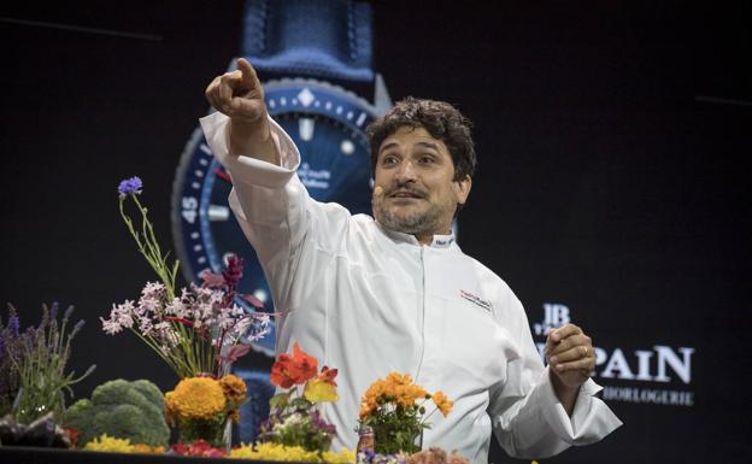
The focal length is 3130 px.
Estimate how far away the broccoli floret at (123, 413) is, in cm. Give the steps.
Edge pixels: (63, 421), (167, 422)
True size ≈ 12.0 cm
Apparent size = √((167 − 63)² + (422 − 421)²) = 104 px
Distance from the camera = focal length × true size / apparent size = 3130 × 12.0 / 104 = 361.2 cm
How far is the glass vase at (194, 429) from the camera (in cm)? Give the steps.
Edge pixels: (177, 430), (232, 434)
True size ≈ 6.2 cm
Apparent size = √((232 − 177)² + (434 − 430)²) = 55 px
Distance from the camera = focal length × true size / apparent size = 3130 × 6.2 / 55 = 352.8 cm
